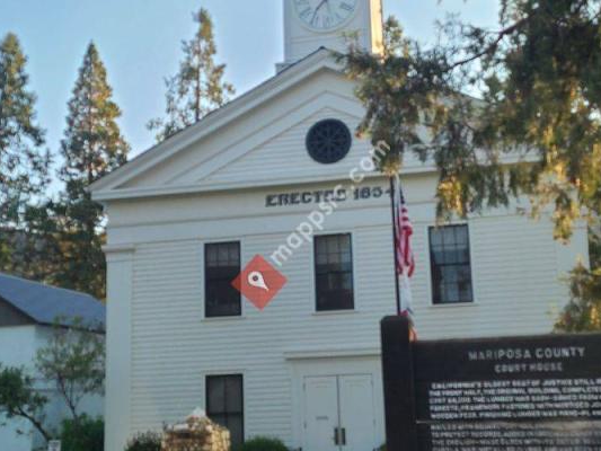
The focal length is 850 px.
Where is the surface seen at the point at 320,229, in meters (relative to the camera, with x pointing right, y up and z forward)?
(0.51, -0.10, 21.24)

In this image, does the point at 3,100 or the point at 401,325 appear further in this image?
the point at 3,100

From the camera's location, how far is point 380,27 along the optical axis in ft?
85.5

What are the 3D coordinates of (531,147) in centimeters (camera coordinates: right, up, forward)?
(324, 110, 1191)

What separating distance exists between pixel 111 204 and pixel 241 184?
3.70 meters

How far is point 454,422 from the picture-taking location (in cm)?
785

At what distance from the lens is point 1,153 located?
4861 centimetres

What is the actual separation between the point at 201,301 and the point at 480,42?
11832 mm

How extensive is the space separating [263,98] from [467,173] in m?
10.7

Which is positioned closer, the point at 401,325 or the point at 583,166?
the point at 401,325

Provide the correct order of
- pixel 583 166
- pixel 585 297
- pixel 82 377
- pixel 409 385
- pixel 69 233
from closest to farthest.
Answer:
pixel 409 385, pixel 583 166, pixel 585 297, pixel 82 377, pixel 69 233

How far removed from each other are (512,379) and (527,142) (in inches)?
180

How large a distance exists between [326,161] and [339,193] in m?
0.89

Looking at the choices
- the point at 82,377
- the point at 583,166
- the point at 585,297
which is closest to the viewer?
the point at 583,166

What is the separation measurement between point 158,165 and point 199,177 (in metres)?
1.17

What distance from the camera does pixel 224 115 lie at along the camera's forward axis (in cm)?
2224

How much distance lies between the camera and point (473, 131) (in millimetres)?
12097

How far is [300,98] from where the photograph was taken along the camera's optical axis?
72.3ft

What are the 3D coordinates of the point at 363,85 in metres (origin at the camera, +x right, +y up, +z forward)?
(0.91, 2.03, 12.33)

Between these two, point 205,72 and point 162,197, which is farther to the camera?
point 205,72

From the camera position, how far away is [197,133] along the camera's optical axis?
2225cm

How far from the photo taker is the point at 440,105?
40.5ft

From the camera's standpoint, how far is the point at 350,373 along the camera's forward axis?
2053 centimetres
